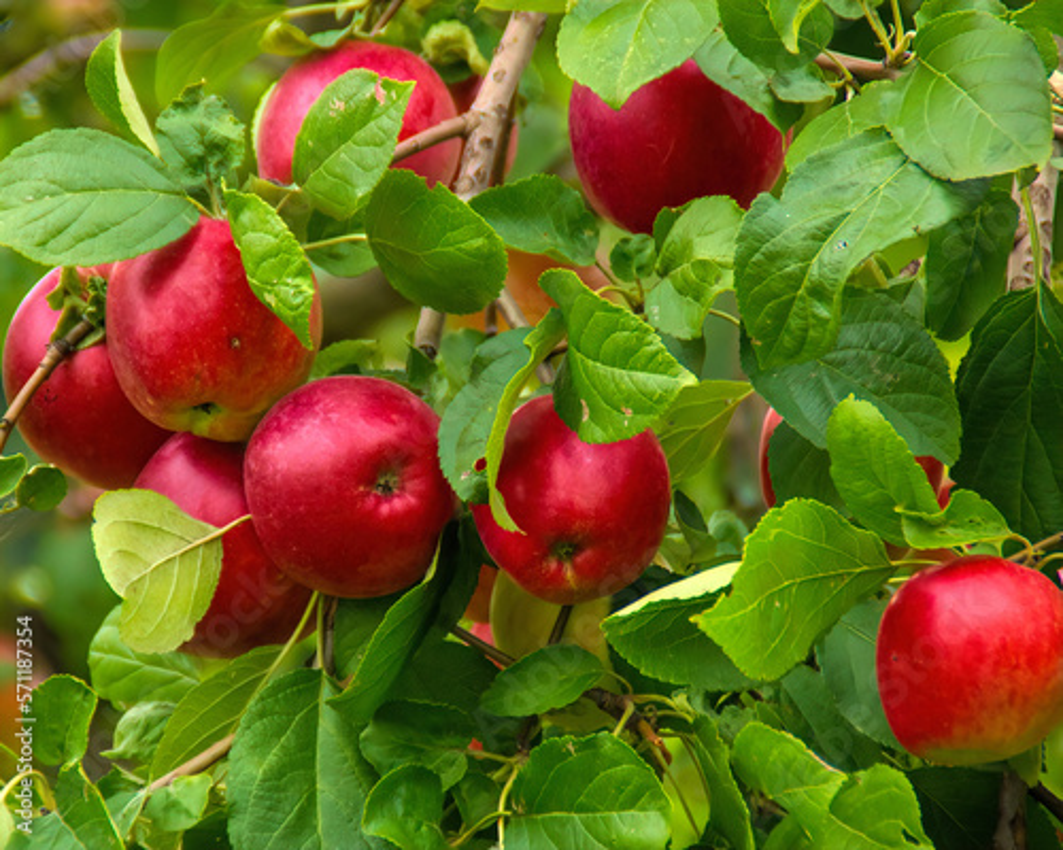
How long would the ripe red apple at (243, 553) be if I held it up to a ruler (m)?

0.078 metres

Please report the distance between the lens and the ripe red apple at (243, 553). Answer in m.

0.663 metres

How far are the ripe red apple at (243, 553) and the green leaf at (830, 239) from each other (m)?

0.230 metres

